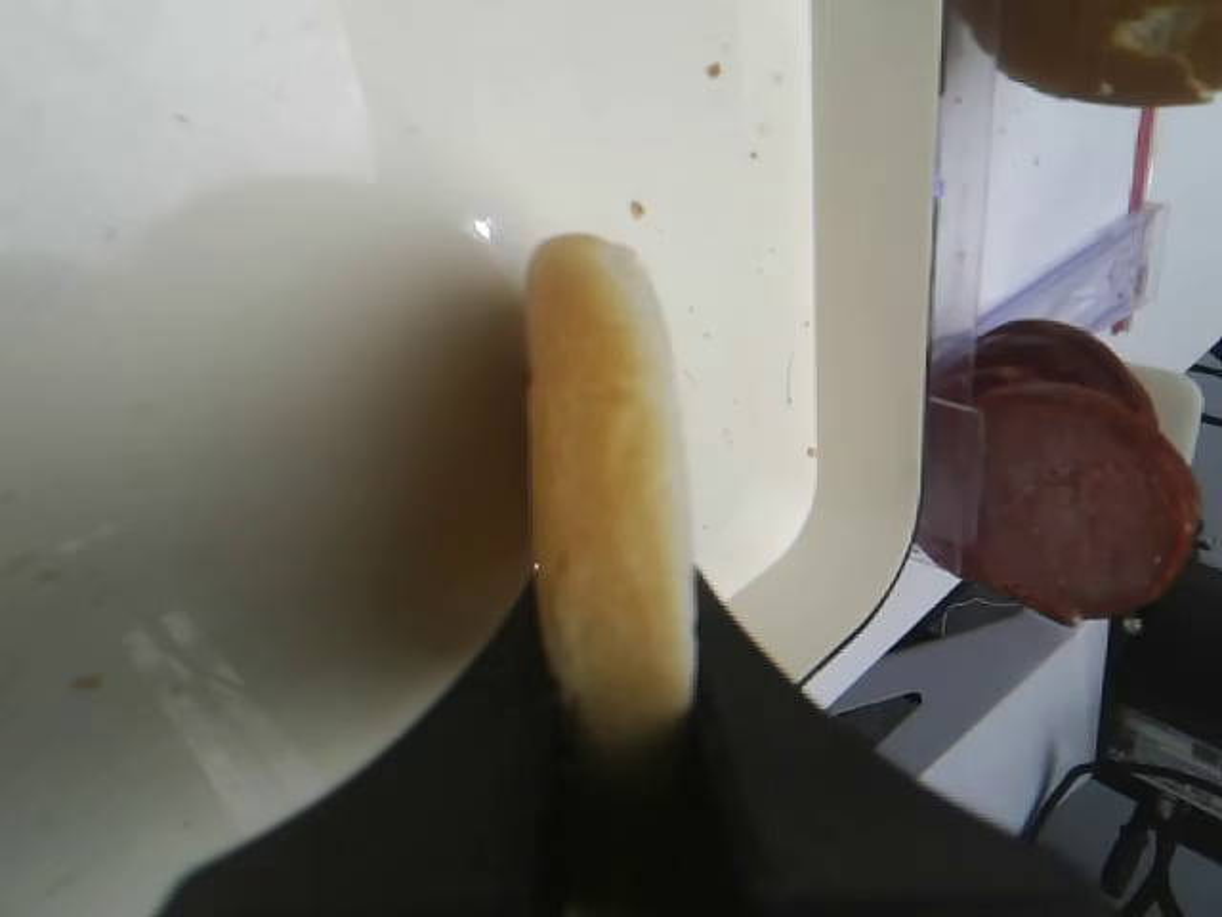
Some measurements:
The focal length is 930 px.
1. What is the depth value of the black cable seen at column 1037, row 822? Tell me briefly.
Maybe 17.2 in.
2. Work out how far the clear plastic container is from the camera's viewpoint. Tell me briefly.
12.8 in or so.
